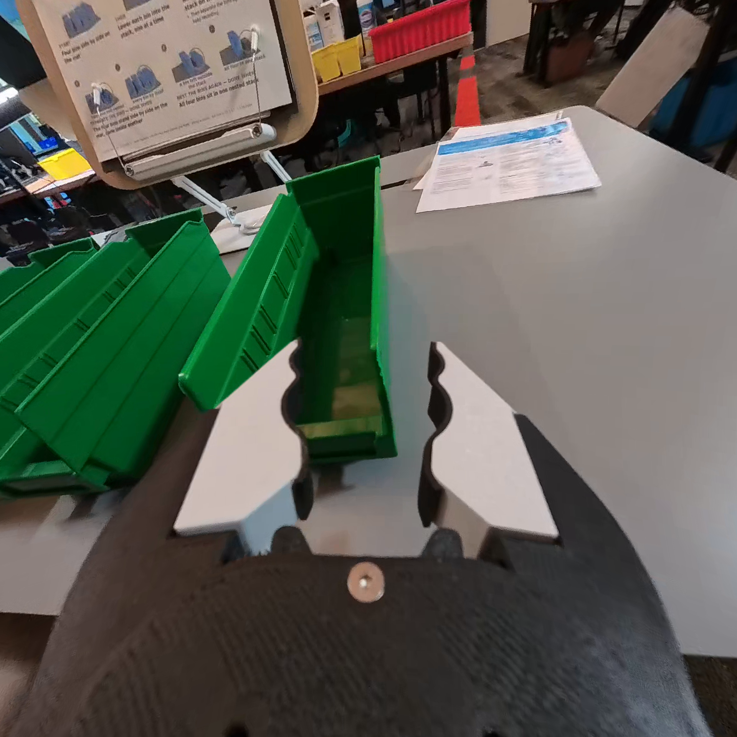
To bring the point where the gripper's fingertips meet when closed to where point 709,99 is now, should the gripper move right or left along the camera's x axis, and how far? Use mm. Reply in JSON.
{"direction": "right", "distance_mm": 1757}

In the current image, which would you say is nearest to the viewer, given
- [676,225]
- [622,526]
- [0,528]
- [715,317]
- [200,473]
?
[200,473]

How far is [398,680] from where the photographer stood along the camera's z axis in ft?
0.133

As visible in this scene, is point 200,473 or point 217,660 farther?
point 200,473

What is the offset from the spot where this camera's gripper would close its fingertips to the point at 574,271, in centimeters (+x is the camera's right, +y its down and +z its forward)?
(19.0, -7.5, 13.2)

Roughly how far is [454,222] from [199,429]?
0.404 meters

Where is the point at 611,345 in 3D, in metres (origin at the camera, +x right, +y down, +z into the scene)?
(0.177, -0.017, 0.226)

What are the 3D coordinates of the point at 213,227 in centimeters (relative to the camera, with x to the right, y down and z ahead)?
(-31.0, -28.1, 61.7)

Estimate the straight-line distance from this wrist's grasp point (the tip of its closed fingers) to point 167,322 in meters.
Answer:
0.235

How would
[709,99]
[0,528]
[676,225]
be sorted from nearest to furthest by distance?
[0,528] < [676,225] < [709,99]

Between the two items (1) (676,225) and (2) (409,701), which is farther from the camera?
(1) (676,225)

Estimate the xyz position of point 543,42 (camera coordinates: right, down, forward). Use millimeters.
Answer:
(1792, -3331, 3163)

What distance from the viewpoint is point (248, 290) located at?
224mm

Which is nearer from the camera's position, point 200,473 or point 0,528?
point 200,473

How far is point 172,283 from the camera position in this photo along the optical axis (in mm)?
301

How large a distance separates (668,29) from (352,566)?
2.832 metres

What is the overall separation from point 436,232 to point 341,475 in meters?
0.323

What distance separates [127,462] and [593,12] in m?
4.959

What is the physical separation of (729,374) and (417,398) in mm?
193

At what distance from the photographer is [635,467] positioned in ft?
0.564

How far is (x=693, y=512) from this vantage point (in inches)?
6.04

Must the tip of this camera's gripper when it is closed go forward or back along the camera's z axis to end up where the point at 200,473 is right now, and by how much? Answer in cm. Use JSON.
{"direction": "back", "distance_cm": 8.1}

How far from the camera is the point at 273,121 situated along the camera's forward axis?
37.8 centimetres

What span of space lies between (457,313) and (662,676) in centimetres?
26.4

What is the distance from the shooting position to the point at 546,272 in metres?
0.294

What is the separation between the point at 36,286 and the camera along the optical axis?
1.069 feet

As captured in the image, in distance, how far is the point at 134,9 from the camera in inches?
13.66
